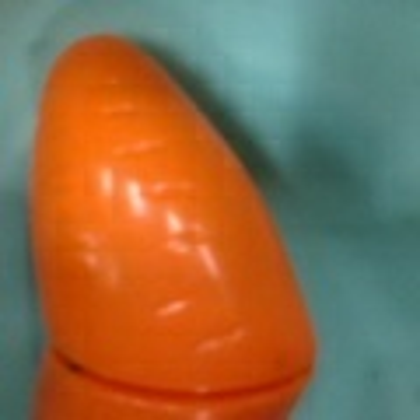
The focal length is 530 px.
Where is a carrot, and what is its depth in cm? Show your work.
Location: (162, 267)
Endpoints: (173, 82), (173, 397)
Size in the image = 397 - 82 = 315 px
Physical size: about 4.0 cm
Distance from the camera = focal length * physical size / size in the image = 530 * 4.0 / 315 = 6.7 cm
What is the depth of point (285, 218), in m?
0.095
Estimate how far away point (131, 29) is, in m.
0.085
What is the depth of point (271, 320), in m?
0.063
